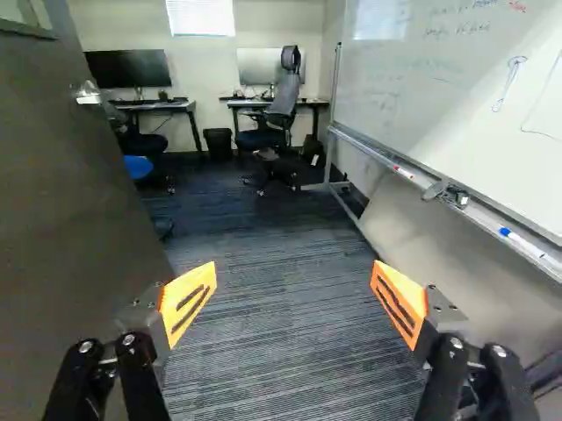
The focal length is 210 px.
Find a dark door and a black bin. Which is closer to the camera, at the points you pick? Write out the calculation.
Dark door: pixel (66, 210), depth ≈ 51.6 cm
Black bin: pixel (218, 142), depth ≈ 289.0 cm
Depths: 51.6 < 289.0
Answer: dark door
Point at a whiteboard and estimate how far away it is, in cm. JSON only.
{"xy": [457, 97], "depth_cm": 74.3}
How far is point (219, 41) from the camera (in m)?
2.487
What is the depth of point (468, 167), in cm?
73.4
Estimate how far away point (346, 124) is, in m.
1.595
